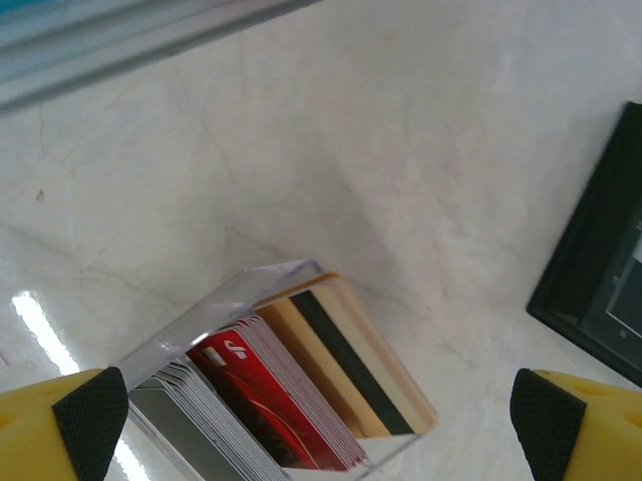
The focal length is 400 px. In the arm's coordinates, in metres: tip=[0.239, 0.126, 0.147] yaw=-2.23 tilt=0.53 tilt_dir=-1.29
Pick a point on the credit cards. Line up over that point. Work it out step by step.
Credit cards: at (291, 391)
Going straight down, the gripper lands at: (260, 323)
Offset right in the picture: about 0.013 m
Offset up in the picture: about -0.029 m
Picture right, in the arm's axes = (cos(yaw), sin(yaw)) = (cos(-2.23), sin(-2.23)) = (-0.612, -0.790)
Picture up, in the arm's axes = (-sin(yaw), cos(yaw)) = (0.790, -0.612)
Move = offset right * picture right + offset up * picture up = 0.013 * (-0.612, -0.790) + (-0.029) * (0.790, -0.612) = (-0.031, 0.007) m
Target = tip + move = (0.239, 0.126) + (-0.031, 0.007) = (0.208, 0.133) m
Distance to move = sqrt((-0.031)^2 + 0.007^2) = 0.032 m
Lined up already (within 0.02 m)? 0.032 >= 0.02, so no
